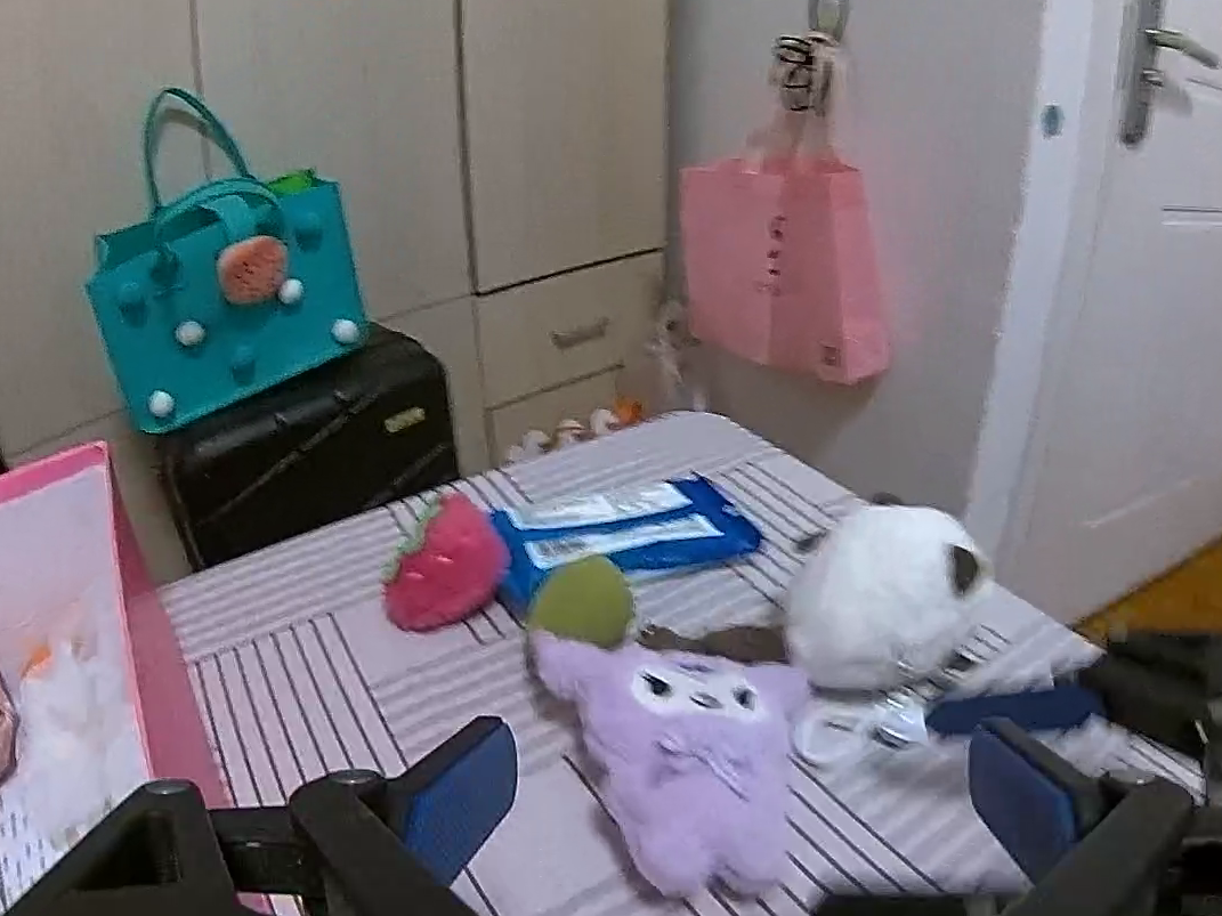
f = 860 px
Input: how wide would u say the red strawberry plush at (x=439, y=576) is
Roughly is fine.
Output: 5 centimeters
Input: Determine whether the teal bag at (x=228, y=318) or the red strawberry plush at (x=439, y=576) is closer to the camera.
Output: the red strawberry plush
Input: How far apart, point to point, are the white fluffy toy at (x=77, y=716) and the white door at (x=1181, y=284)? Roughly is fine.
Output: 126 centimeters
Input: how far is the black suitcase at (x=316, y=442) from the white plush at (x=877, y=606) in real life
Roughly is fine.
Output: 75 centimeters
